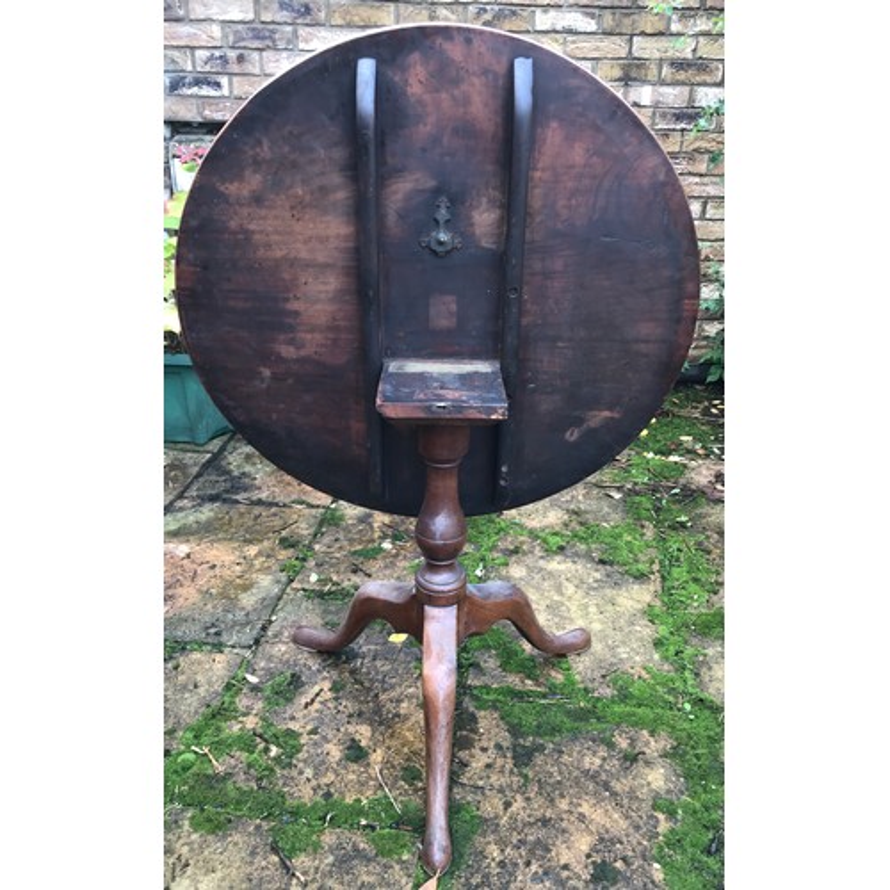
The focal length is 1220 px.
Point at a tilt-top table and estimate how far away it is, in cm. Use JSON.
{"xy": [440, 303], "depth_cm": 159.0}
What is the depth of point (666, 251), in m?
1.56
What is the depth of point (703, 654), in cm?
204.8
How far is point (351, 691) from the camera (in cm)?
196.1
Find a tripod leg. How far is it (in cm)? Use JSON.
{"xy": [440, 730], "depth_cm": 173.7}
